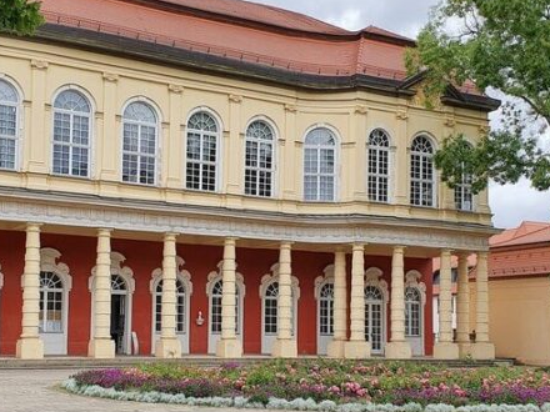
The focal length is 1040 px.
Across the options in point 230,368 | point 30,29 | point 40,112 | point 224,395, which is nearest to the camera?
point 30,29

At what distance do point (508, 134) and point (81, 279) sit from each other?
47.3 feet

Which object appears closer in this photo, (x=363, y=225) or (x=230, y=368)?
(x=230, y=368)

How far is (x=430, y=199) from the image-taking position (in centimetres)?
3753

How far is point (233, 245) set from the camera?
111 ft

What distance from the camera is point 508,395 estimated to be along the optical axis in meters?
16.8

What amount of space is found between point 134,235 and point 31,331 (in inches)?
205

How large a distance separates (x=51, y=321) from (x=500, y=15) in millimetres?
16604

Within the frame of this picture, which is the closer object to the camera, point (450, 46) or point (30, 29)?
point (30, 29)

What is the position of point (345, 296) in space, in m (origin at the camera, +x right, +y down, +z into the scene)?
(2.49, 3.21, 36.97)

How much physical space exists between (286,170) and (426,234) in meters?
5.49

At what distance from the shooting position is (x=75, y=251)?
33.1m

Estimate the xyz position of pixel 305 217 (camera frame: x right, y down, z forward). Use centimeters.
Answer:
(103, 40, 3520)

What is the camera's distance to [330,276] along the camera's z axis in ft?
127

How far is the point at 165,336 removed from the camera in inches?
1270

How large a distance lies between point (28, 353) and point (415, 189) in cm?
1518

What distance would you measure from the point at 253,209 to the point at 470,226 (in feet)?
27.1

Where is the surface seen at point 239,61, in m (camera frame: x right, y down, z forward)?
(-1.18, -4.79, 34.24)

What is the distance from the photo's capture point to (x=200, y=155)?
33860 millimetres

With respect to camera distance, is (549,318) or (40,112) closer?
(40,112)

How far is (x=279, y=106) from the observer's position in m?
35.5

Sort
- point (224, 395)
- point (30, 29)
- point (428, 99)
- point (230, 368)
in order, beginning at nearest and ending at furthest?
1. point (30, 29)
2. point (224, 395)
3. point (230, 368)
4. point (428, 99)

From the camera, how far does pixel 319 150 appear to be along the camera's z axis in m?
36.0
